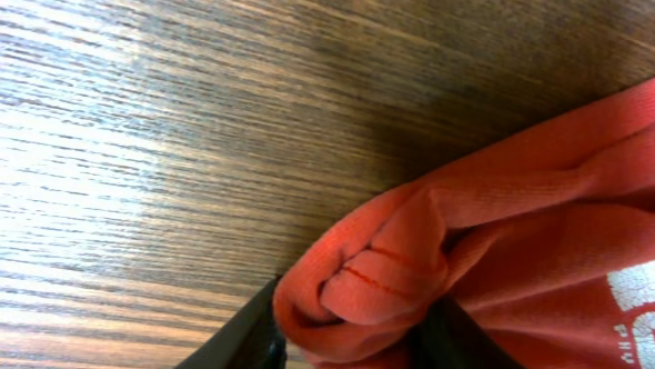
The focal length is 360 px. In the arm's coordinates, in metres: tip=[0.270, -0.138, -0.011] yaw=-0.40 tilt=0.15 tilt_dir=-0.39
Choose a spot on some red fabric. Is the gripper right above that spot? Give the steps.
Red fabric: pixel (552, 229)
Where the gripper would land: (351, 297)
Error right in the image ≈ 0.050 m
Error up in the image ≈ 0.020 m
Image right, in the arm's axes = (cos(yaw), sin(yaw)) = (cos(-0.40), sin(-0.40)) = (0.921, -0.389)
Image up, in the arm's axes = (-sin(yaw), cos(yaw)) = (0.389, 0.921)
Move = error right × image right + error up × image up = 0.050 × (0.921, -0.389) + 0.020 × (0.389, 0.921) = (0.054, -0.001) m
New position = tip + move = (0.270, -0.138) + (0.054, -0.001) = (0.324, -0.139) m
Length of the move = √(0.054² + (-0.001)²) = 0.054 m
Lined up (within 0.02 m)? 0.054 ≥ 0.02, so no
